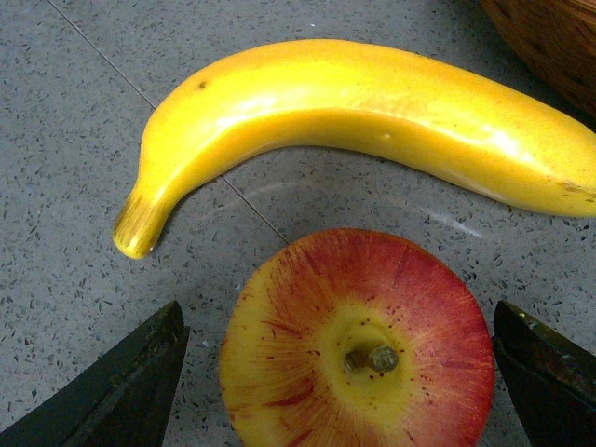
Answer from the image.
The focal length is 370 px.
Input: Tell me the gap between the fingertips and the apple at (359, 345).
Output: The Euclidean distance from the gripper fingertips to the apple at (359, 345) is 1.8 cm.
